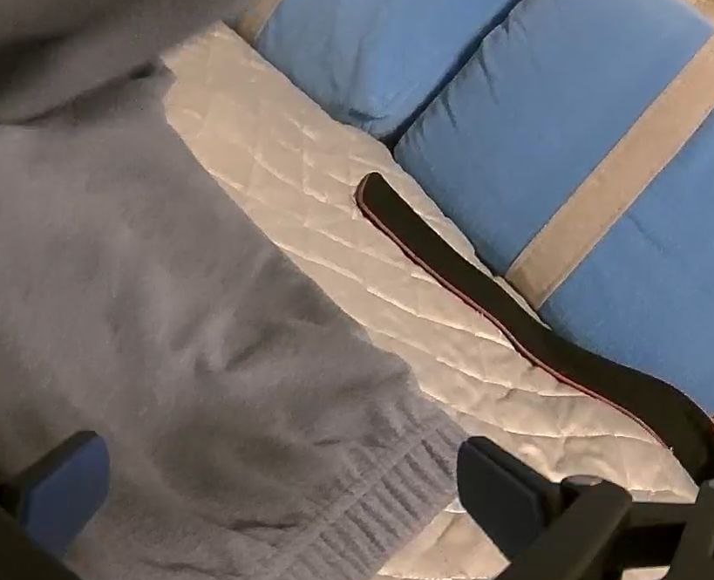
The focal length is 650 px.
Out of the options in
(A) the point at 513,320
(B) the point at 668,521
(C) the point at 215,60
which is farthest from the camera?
(C) the point at 215,60

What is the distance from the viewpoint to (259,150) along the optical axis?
0.46 m

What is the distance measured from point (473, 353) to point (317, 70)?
0.33m

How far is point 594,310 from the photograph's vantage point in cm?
51.4

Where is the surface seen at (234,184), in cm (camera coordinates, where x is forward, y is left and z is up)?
(41.8, 7.9, 6.9)

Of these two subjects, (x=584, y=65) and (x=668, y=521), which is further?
(x=584, y=65)

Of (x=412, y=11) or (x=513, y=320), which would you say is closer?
(x=513, y=320)

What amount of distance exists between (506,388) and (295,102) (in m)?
0.32

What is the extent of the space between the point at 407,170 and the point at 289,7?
21.0cm

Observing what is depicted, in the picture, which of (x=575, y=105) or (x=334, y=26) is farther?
(x=334, y=26)

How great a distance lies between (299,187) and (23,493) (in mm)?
403

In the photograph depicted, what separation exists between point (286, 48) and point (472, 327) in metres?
0.35

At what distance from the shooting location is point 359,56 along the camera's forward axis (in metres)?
0.59

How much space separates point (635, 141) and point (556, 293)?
0.482 ft

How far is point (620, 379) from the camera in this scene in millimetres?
469

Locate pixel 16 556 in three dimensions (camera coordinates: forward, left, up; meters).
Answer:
(0.063, 0.039, -0.031)

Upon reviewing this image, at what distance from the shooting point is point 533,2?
55.3 cm

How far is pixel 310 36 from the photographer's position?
1.999ft

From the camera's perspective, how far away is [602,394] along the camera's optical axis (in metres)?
0.46

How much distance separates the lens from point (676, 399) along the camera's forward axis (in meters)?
0.46

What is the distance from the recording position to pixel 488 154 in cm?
55.6

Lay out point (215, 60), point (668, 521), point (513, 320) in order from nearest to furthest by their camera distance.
point (668, 521)
point (513, 320)
point (215, 60)

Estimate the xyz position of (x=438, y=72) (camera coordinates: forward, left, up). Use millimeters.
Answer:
(599, -82, 207)
